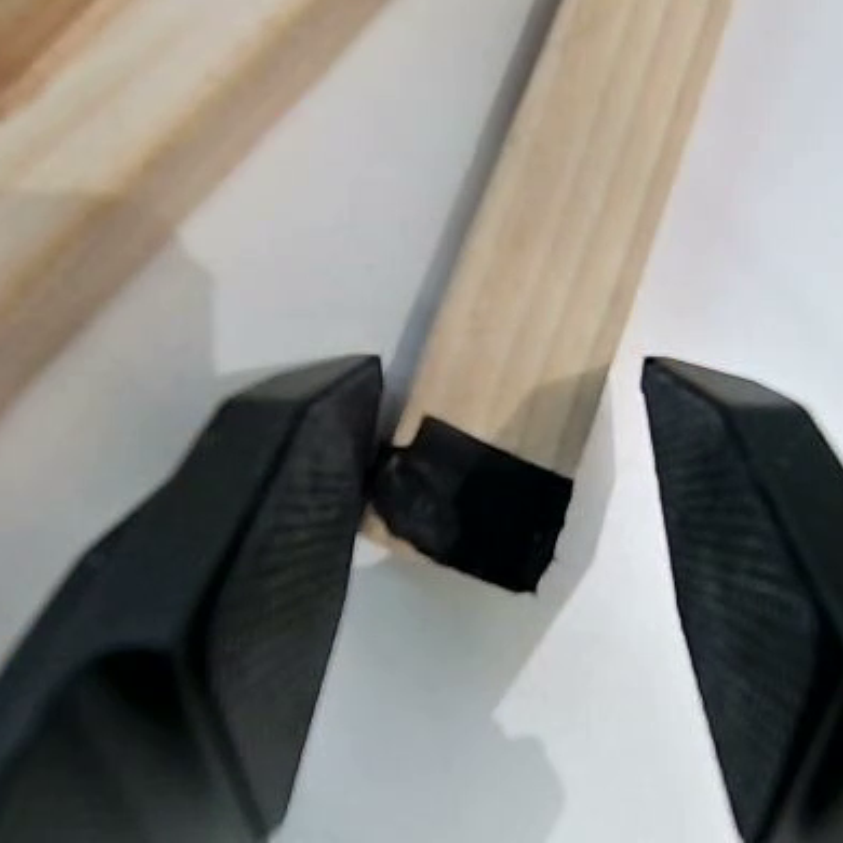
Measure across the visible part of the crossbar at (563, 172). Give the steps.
Physical span ≈ 2.6 cm
Edges: (503, 153), (662, 205)
Span in the image = √((662 − 503)² + (205 − 153)²) = 167 px
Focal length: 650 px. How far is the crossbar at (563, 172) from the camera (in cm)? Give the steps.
Depth = focal length × physical span ÷ span in the image = 650 × 2.6 ÷ 167 = 10.1 cm
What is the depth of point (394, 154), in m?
0.109
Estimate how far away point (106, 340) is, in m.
0.093
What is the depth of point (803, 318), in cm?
11.2
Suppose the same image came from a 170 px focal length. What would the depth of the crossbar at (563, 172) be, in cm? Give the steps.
Depth = focal length × physical span ÷ span in the image = 170 × 2.6 ÷ 167 = 2.6 cm
